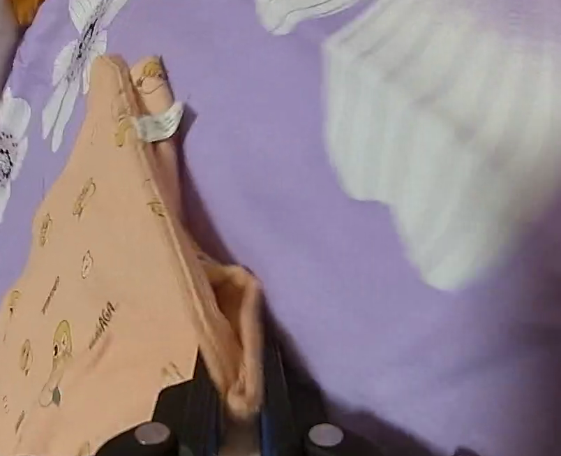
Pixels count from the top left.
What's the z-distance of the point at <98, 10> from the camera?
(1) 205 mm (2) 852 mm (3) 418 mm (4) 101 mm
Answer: 3
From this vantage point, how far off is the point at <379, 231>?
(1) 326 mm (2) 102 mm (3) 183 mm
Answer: 2
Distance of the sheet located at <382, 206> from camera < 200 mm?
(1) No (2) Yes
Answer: 2
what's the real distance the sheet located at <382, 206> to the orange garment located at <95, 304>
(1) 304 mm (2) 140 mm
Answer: 2
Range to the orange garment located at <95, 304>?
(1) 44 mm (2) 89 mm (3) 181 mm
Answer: 3
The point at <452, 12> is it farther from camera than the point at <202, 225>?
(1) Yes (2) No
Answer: 2
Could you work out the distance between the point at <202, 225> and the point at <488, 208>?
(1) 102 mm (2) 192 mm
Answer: 1
